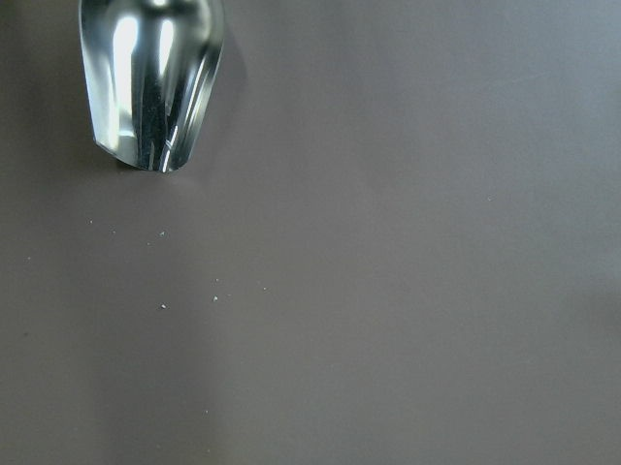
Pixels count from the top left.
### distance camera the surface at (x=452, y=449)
It's about 34.6cm away.

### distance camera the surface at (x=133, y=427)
It's about 34.1cm away.

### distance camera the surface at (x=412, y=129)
It's about 33.6cm away.

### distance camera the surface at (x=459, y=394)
It's about 34.5cm away.

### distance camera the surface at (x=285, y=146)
It's about 33.4cm away.

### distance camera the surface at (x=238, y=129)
It's about 33.3cm away.

